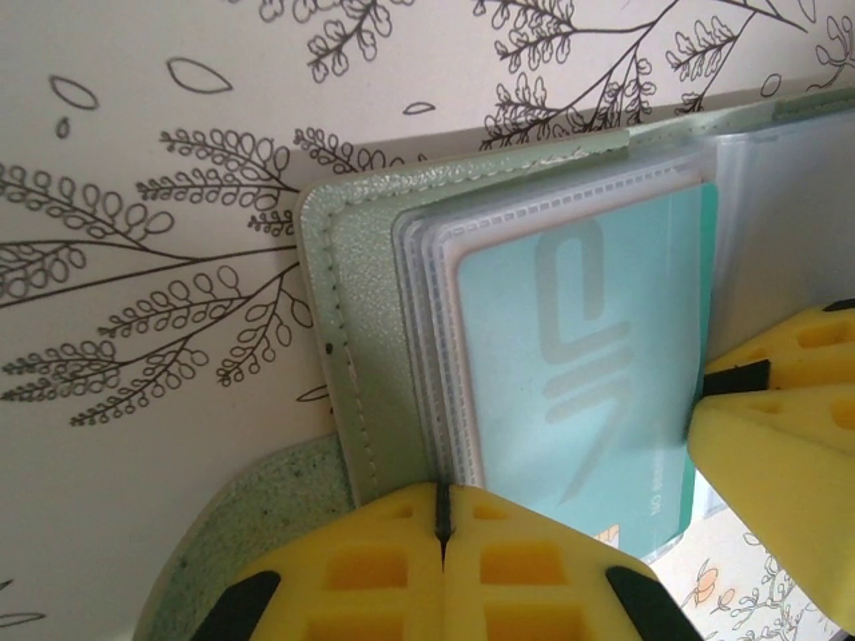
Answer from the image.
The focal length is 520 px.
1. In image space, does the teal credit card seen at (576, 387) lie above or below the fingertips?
above
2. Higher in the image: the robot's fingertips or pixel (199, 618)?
the robot's fingertips
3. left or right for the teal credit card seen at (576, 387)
right
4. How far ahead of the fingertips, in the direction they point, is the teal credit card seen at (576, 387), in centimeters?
1.1
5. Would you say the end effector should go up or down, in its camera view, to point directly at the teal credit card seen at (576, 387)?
up
